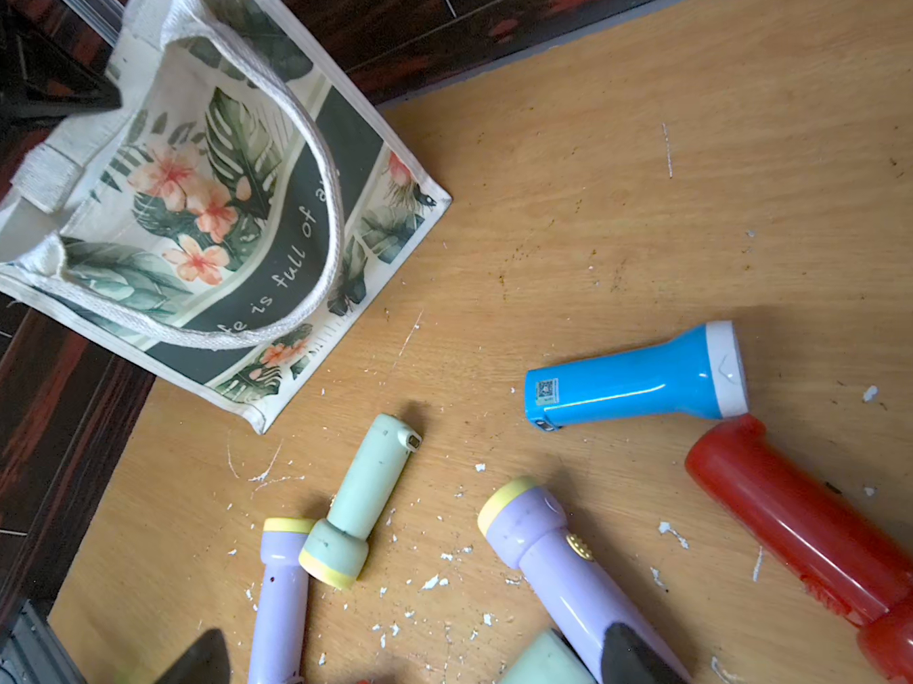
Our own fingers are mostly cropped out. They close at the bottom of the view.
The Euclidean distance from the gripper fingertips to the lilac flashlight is 16.7 cm.
